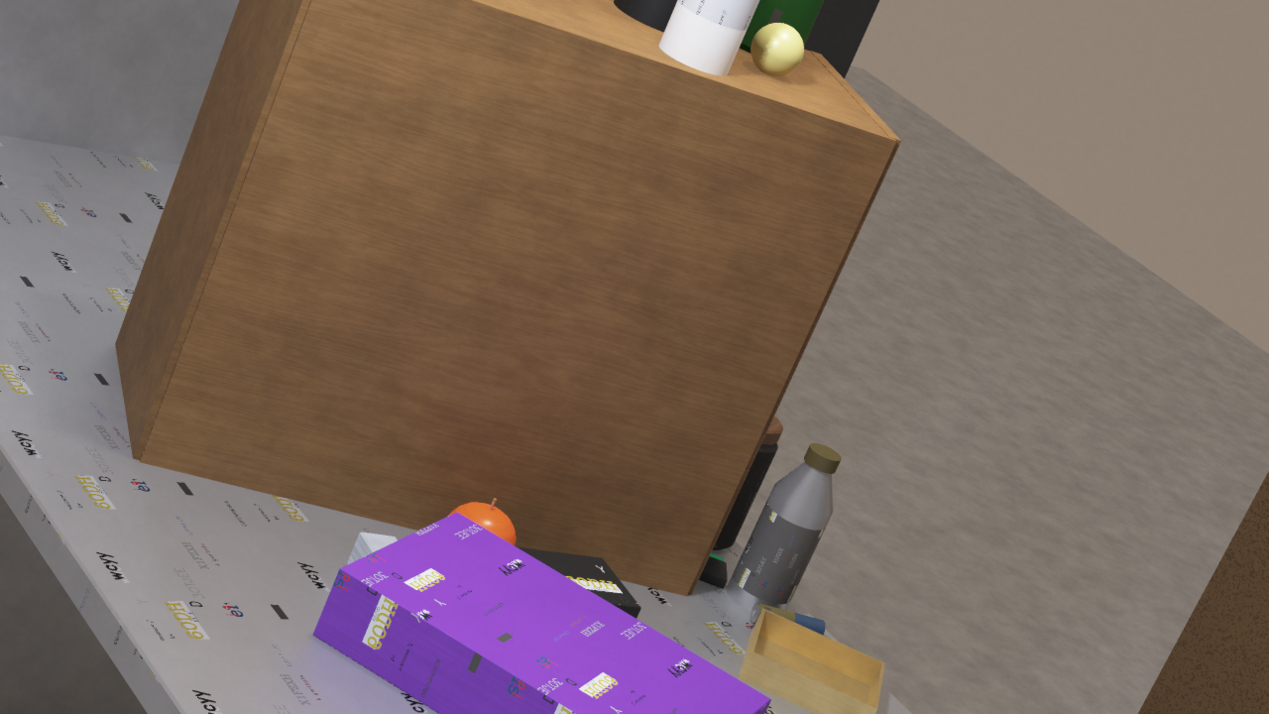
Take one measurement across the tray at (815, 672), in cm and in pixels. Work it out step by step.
Real size ~ 11.9 cm
Endpoints: (749, 642), (878, 700)
Size in pixels = sqrt((878 - 749)**2 + (700 - 642)**2) = 141 px
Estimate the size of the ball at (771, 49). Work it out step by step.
Real size ~ 4.3 cm
Endpoints: (750, 49), (803, 49)
Size in pixels = 803 - 750 = 53 px
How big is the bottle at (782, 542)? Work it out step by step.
Real size ~ 16.1 cm
Endpoints: (750, 611), (827, 447)
Size in pixels = sqrt((827 - 750)**2 + (611 - 447)**2) = 181 px
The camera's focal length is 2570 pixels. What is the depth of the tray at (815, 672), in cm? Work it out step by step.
Depth = focal length * real size / size in pixels = 2570 * 11.9 / 141 = 216.9 cm
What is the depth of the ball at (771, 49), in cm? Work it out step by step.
Depth = focal length * real size / size in pixels = 2570 * 4.3 / 53 = 208.5 cm
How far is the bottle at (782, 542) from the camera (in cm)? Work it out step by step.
Depth = focal length * real size / size in pixels = 2570 * 16.1 / 181 = 228.6 cm
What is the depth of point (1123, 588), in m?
4.942
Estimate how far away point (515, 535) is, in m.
2.092
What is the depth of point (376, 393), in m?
2.068
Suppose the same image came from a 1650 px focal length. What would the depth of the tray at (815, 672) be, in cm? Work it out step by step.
Depth = focal length * real size / size in pixels = 1650 * 11.9 / 141 = 139.3 cm
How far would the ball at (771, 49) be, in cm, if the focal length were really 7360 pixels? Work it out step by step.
Depth = focal length * real size / size in pixels = 7360 * 4.3 / 53 = 597.1 cm
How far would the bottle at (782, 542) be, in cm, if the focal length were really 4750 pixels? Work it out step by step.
Depth = focal length * real size / size in pixels = 4750 * 16.1 / 181 = 422.5 cm
